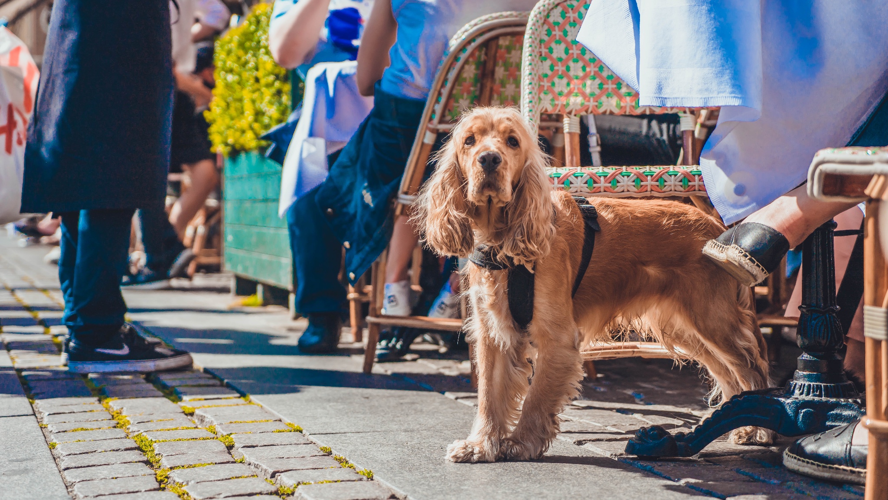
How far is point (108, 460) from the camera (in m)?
2.244
